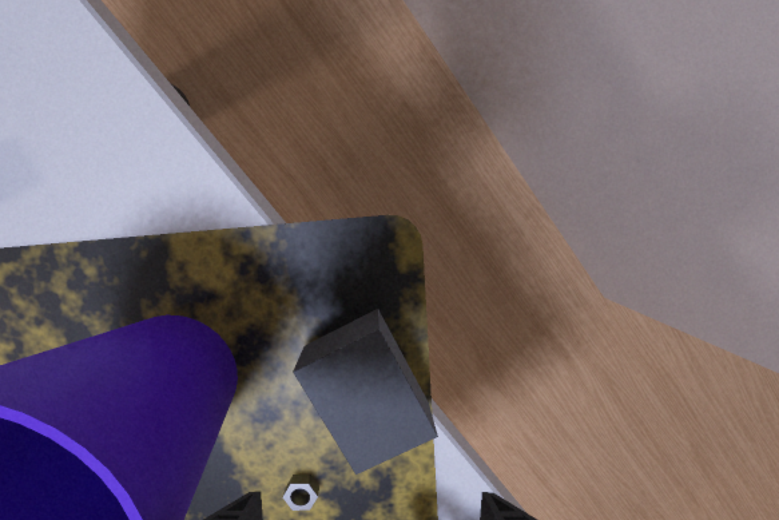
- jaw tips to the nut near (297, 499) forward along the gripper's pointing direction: 0.093 metres
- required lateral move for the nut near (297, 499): left
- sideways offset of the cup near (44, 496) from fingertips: left: 0.124 metres
